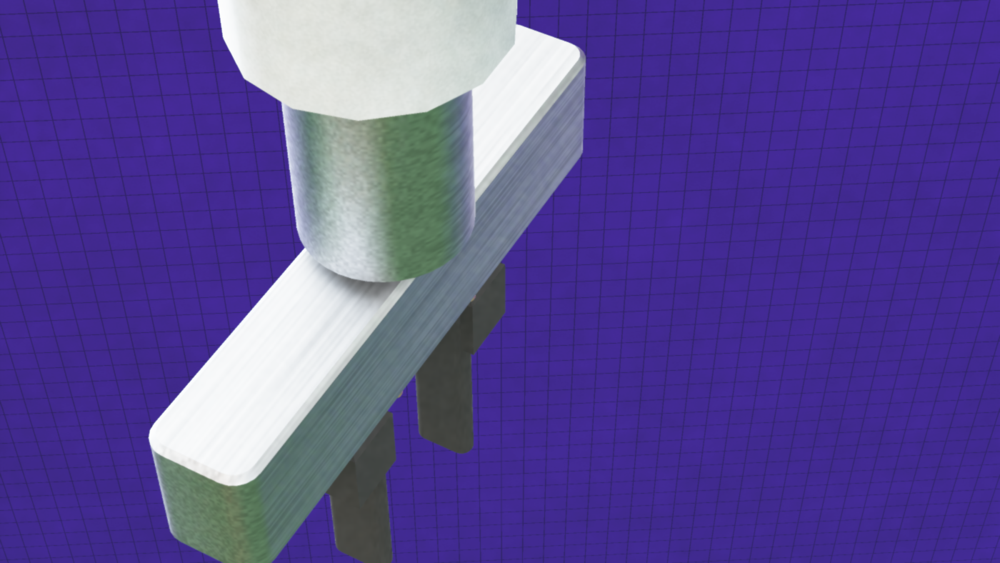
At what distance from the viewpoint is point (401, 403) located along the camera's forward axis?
2.862 feet

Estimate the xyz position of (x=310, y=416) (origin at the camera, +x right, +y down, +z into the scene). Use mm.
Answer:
(-39, 28, 402)

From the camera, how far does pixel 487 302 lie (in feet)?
1.577

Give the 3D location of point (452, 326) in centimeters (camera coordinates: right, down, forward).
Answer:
(-1.2, 1.1, 48.0)

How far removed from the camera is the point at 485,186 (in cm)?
44.4

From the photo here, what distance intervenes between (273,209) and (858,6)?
24.2cm

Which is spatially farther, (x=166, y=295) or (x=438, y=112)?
(x=166, y=295)

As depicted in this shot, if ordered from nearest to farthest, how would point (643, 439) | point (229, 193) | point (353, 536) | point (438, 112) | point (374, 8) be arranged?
point (374, 8), point (438, 112), point (353, 536), point (229, 193), point (643, 439)

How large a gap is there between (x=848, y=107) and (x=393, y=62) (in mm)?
417

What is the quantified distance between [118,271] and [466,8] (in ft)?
1.517

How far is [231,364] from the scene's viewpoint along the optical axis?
0.408 metres

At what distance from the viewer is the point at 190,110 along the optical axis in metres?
0.729

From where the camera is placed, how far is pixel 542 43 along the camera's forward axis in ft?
1.562

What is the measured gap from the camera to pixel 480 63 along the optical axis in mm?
373

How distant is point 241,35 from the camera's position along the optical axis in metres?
0.370

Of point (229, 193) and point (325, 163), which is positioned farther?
point (229, 193)

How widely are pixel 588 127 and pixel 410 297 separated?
33.1 centimetres

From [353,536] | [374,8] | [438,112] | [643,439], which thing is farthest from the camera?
[643,439]

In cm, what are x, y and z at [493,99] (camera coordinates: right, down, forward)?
(-0.2, -4.4, 46.3)

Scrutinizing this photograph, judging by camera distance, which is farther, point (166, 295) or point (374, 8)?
point (166, 295)

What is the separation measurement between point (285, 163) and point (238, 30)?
1.264ft

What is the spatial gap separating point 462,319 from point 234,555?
9.7 centimetres

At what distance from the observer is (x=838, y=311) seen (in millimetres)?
840
